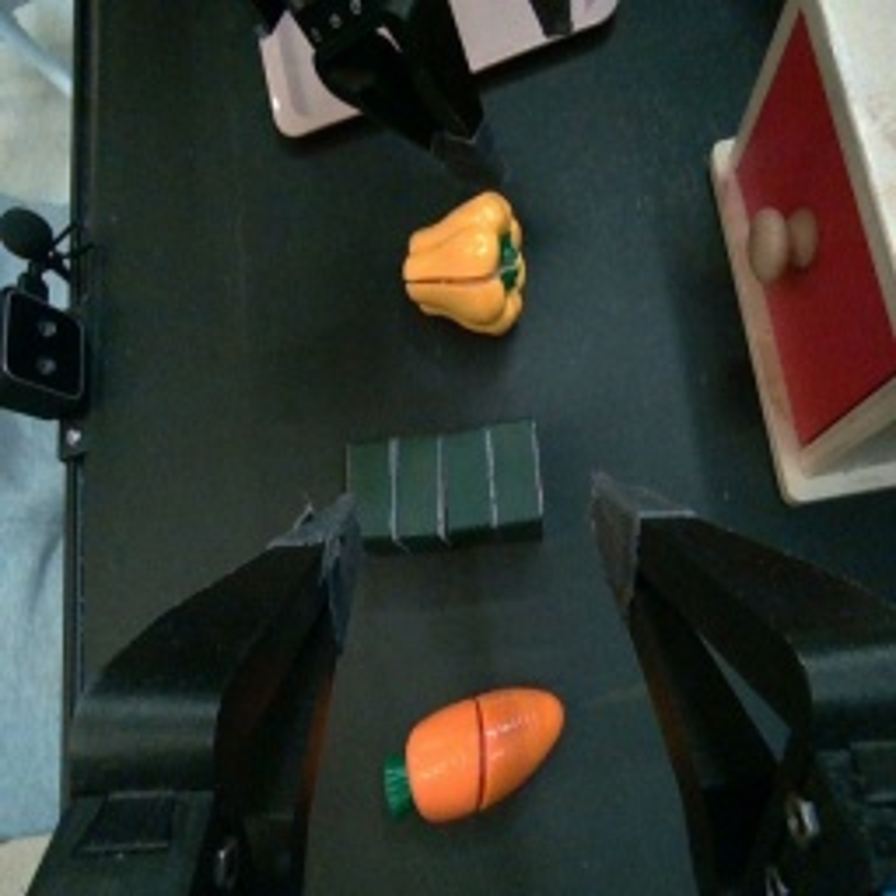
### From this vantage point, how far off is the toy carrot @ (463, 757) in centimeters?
22.8 centimetres

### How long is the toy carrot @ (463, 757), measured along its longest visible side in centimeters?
7.8 centimetres

